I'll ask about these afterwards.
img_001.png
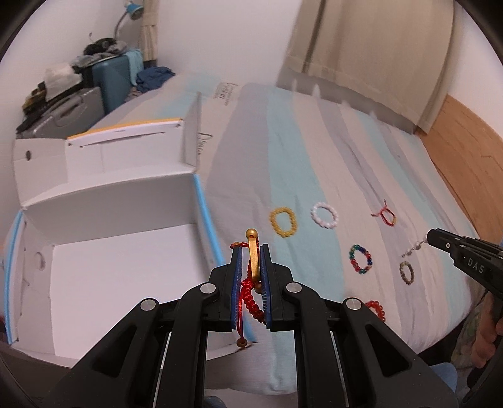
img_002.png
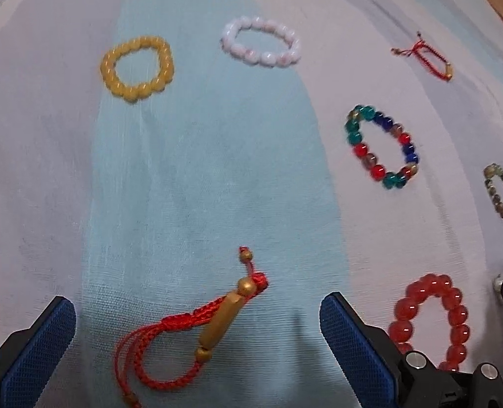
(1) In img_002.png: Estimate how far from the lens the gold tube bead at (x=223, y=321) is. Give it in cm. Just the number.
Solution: 12
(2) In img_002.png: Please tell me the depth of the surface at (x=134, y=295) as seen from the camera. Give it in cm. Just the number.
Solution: 13
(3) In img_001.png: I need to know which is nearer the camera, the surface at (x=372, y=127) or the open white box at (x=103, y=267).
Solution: open white box at (x=103, y=267)
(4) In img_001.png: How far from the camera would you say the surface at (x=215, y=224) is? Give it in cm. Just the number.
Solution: 35
